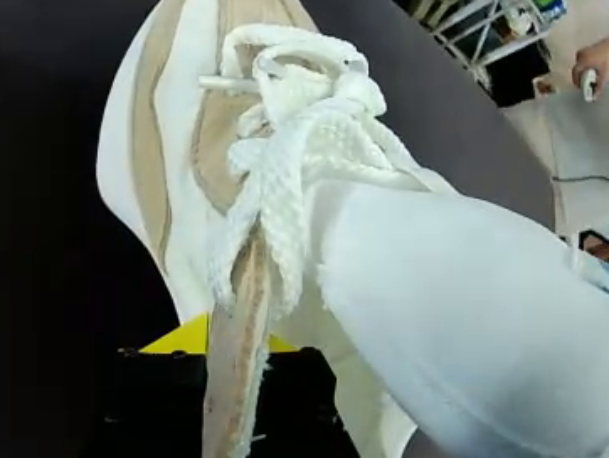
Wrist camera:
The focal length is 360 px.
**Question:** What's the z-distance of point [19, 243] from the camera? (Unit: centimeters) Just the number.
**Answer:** 15.8

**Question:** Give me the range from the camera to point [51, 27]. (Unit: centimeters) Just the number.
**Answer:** 16.9

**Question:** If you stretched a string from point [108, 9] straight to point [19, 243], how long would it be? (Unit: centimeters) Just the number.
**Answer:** 17.9

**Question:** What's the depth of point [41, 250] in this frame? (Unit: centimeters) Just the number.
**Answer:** 16.6

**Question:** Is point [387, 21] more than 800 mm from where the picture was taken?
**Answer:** No.

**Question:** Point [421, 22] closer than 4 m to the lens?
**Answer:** Yes.

